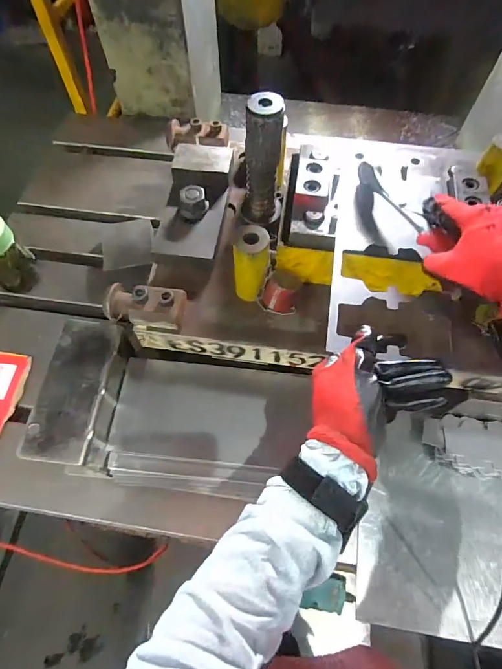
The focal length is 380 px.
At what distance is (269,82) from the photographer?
5.990ft

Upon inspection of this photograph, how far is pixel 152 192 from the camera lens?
73.9cm

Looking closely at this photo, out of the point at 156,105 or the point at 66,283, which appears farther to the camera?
the point at 156,105

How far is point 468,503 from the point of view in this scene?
49.4cm

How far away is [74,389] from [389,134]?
111.4cm

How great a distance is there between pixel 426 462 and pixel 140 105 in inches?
35.36

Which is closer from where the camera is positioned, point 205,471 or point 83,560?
point 205,471

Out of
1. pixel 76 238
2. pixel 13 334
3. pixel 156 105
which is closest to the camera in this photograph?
pixel 13 334

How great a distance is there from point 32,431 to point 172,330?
18.3 cm

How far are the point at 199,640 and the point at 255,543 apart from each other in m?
0.07

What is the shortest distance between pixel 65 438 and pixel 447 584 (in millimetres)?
475

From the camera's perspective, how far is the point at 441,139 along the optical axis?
1117mm

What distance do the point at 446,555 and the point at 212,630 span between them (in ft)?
1.16

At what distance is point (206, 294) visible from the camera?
49.4 cm

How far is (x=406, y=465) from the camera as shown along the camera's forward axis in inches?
20.26

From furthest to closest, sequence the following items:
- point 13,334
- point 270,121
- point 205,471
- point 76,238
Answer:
point 76,238, point 13,334, point 205,471, point 270,121

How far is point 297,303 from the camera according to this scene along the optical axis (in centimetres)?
48.7

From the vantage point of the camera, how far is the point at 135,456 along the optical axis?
0.45m

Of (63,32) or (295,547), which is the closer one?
(295,547)

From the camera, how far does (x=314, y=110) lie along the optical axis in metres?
1.17

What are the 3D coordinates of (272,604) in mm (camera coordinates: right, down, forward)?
(15, 182, 258)

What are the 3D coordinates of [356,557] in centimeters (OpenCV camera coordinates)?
(12.9, 27.4, 47.2)

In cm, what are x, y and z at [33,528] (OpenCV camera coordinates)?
(-73.8, 65.9, 130.5)
